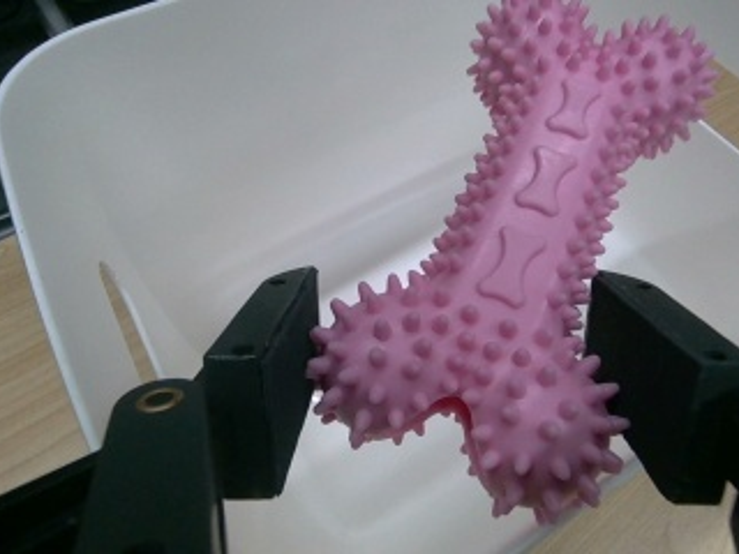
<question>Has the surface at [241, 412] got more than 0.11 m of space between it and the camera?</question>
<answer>No</answer>
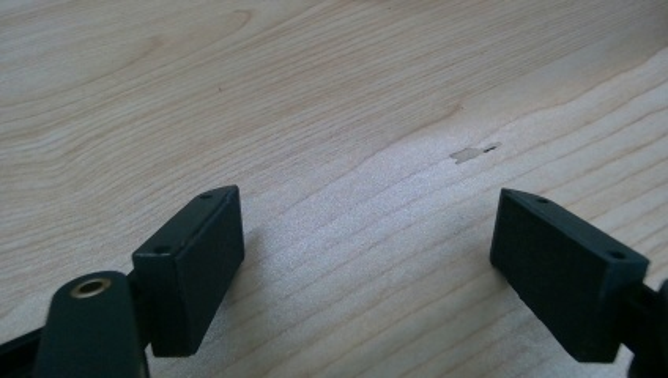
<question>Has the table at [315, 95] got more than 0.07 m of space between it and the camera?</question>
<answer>Yes</answer>
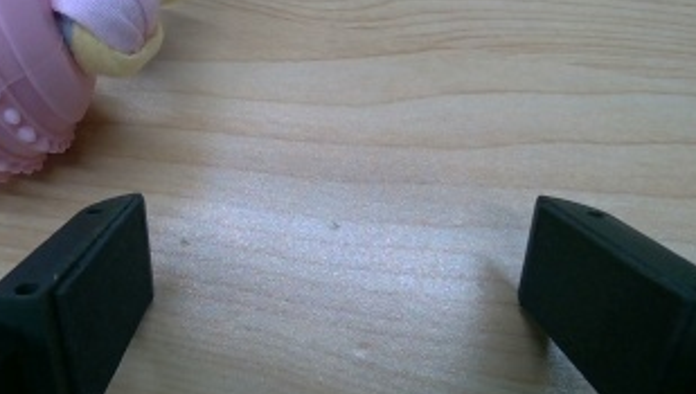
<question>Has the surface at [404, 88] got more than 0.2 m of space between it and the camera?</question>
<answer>No</answer>
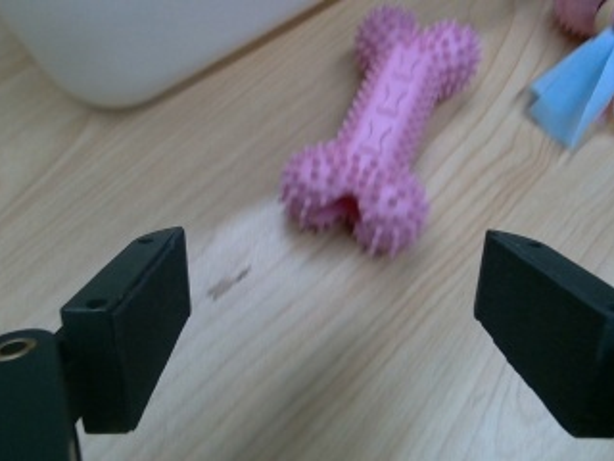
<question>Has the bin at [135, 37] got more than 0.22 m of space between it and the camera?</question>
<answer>No</answer>
